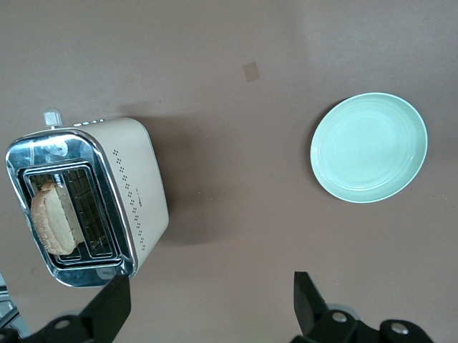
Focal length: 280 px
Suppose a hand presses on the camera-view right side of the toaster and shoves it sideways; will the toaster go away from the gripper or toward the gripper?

Away from the gripper.

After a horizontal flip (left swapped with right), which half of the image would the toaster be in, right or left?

Right.

